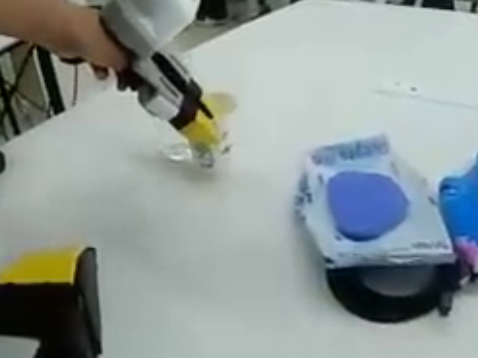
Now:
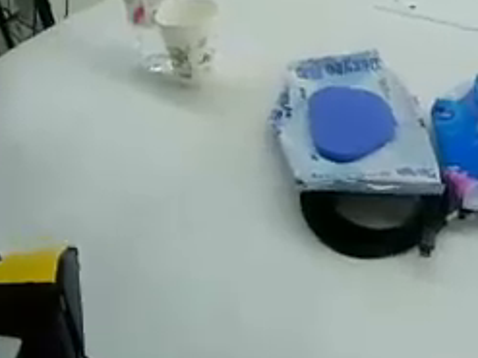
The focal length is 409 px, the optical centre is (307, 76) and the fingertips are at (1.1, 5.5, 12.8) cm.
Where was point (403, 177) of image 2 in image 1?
[419, 250]
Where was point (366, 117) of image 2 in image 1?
[381, 198]
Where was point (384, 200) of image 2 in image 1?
[404, 271]
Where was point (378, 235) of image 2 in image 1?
[400, 301]
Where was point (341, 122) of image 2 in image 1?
[359, 204]
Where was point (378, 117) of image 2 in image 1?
[391, 197]
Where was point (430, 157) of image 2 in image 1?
[442, 230]
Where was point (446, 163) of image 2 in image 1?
[456, 234]
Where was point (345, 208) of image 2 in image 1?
[370, 280]
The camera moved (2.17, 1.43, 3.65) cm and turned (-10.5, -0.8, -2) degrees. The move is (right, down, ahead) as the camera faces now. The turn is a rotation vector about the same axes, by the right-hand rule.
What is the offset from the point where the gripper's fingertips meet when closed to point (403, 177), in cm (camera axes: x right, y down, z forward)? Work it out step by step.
In image 1: (419, 250)
Lens distortion: too large to triangulate
Estimated depth: about 27.4 cm
Right of the camera: about 6.7 cm
Down from the camera: about 7.1 cm
Offset = (right, down, depth) - fingertips = (6.7, 7.1, 27.4) - (1.1, 5.5, 12.8) = (5.6, 1.6, 14.6) cm
If I closed now, would that point be between the fingertips? no
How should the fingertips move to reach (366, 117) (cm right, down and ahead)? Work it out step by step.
In image 1: (381, 198)
Lens distortion: too large to triangulate
Estimated depth: about 35.8 cm
Right of the camera = (x - centre x) * depth / focal length = (366 - 307) * 35.8 / 409 = 5.2 cm
Down from the camera = (y - centre y) * depth / focal length = (117 - 76) * 35.8 / 409 = 3.6 cm
Offset = (right, down, depth) - fingertips = (5.2, 3.6, 35.8) - (1.1, 5.5, 12.8) = (4.1, -1.9, 23.0) cm
If I closed now, would that point be between the fingertips? no
